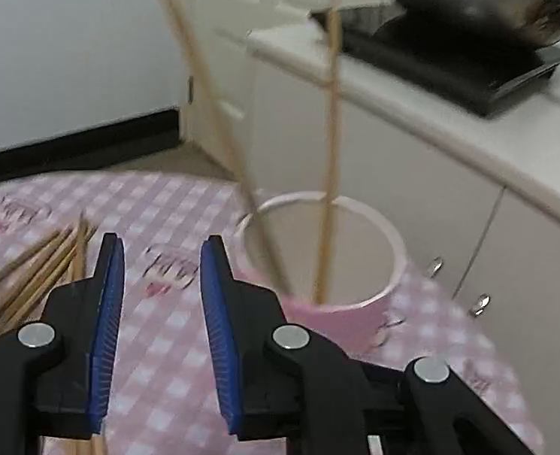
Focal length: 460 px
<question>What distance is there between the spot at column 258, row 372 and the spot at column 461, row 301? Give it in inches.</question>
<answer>17.5</answer>
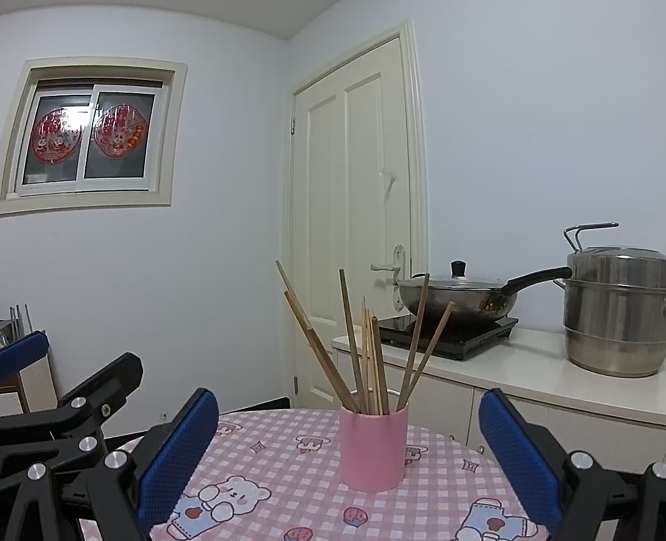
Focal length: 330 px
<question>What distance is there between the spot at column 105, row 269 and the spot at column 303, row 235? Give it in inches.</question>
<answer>41.4</answer>
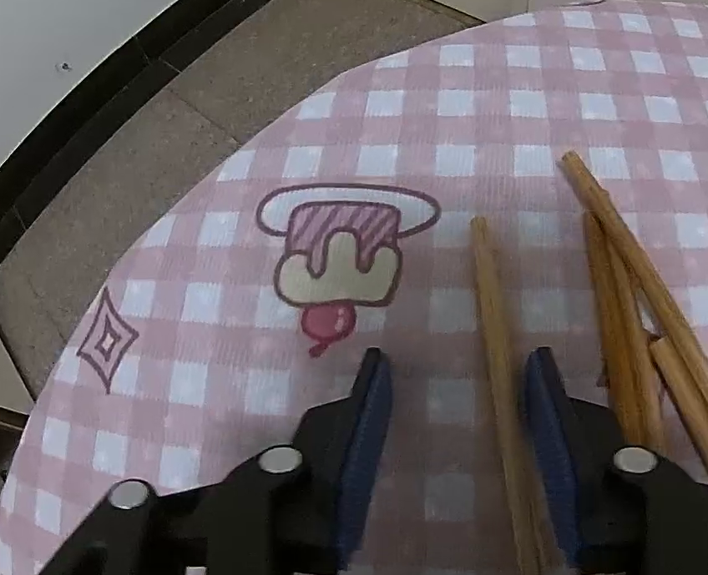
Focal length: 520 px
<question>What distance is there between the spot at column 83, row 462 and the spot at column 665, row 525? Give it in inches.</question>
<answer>5.8</answer>
